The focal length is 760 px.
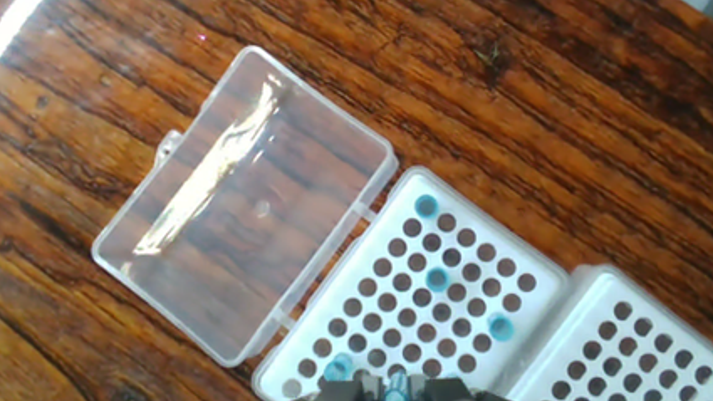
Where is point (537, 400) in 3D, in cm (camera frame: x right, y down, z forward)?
(7.5, 8.3, 31.3)

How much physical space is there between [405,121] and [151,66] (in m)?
0.13

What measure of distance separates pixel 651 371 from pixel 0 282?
309mm

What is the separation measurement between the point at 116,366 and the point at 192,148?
11.3cm

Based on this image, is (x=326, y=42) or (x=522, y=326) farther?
(x=326, y=42)

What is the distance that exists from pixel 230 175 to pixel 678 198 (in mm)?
222

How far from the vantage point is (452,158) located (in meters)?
0.38

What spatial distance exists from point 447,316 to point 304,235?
3.62 inches

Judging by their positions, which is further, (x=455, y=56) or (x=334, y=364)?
(x=455, y=56)

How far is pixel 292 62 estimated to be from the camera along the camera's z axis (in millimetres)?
383

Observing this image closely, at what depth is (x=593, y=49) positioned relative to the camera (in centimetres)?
37.1

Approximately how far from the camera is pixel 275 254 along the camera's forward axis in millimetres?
377

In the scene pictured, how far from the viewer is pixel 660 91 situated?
1.206 feet

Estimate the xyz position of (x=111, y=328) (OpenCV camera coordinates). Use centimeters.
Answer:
(-12.0, 6.3, 38.6)

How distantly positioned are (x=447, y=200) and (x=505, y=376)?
0.08 metres

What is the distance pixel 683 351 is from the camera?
0.31m

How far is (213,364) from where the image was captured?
1.253 feet

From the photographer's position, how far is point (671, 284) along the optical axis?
36.4cm

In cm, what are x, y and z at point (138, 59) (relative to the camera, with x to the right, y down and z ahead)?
(-10.9, -7.1, 38.8)

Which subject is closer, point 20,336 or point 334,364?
point 334,364

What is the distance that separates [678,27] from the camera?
0.37 meters
